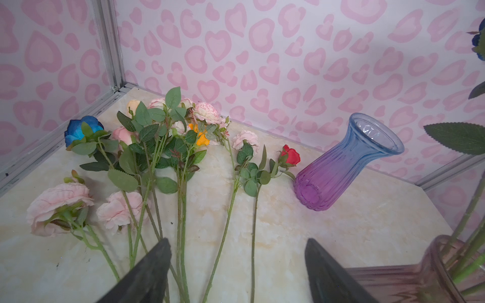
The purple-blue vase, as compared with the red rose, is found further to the right in the image.
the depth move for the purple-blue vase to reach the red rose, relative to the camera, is farther
